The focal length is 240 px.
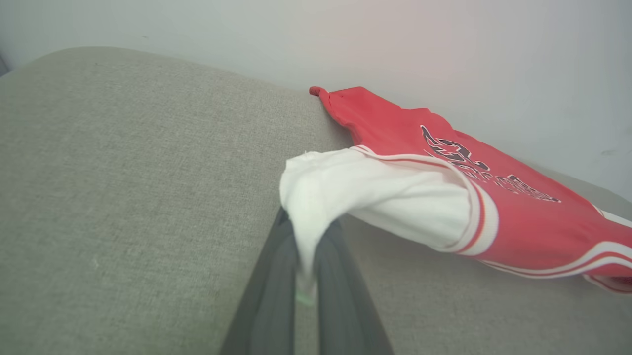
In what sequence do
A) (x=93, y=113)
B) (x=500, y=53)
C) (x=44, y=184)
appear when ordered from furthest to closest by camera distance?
(x=500, y=53) → (x=93, y=113) → (x=44, y=184)

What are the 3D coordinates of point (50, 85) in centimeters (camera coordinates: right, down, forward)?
(-26.5, -8.5, 22.6)

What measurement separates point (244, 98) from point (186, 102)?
62mm

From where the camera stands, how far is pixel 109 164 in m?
0.181

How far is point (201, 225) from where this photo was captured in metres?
0.168

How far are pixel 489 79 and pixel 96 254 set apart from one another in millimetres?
627

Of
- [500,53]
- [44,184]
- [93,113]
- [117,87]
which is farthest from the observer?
[500,53]

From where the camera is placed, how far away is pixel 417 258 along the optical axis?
196 mm

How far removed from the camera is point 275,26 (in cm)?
42.1

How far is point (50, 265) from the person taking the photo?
130 millimetres

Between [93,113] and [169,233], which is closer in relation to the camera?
[169,233]

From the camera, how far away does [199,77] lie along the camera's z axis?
292 mm

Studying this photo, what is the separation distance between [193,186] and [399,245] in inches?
6.80

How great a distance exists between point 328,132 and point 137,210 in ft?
0.639

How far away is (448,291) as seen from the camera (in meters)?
0.185

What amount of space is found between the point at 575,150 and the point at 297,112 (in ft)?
2.461

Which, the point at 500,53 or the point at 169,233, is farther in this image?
the point at 500,53

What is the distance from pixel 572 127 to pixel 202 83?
0.782 m

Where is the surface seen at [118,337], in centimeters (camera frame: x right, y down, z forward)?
(-10.2, 8.8, 11.9)

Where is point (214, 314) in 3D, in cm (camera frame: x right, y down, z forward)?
(-5.8, 8.4, 13.7)

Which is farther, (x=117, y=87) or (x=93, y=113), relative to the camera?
(x=117, y=87)

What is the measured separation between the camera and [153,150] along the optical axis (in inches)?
7.82

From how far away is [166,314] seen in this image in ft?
0.429
